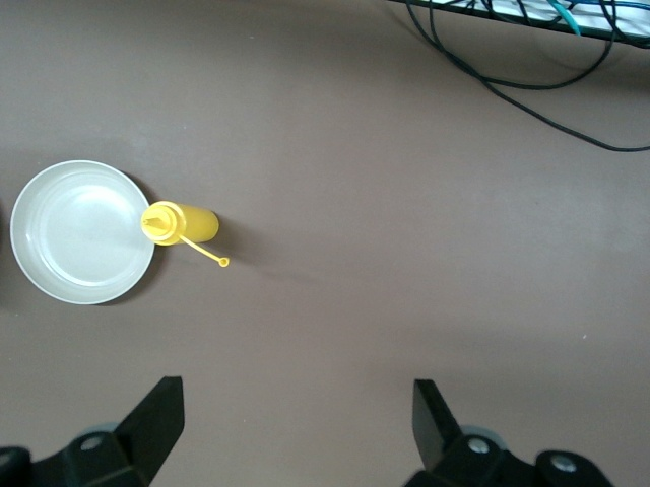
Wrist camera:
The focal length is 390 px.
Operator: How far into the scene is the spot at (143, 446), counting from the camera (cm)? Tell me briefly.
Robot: Roughly 11.8 cm.
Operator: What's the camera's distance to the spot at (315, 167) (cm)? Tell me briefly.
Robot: Estimated at 55.6 cm.
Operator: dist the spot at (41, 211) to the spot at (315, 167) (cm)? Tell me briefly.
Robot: 39.0 cm or so.
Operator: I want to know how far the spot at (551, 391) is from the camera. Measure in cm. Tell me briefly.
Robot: Roughly 57.9 cm from the viewpoint.
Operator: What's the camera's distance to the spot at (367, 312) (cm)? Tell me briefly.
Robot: I'd estimate 56.9 cm.
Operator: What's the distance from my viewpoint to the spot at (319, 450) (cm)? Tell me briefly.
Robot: Depth: 58.1 cm.
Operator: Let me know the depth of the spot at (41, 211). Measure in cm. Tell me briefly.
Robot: The depth is 54.6 cm.
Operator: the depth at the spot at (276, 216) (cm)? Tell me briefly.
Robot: I'd estimate 55.9 cm.
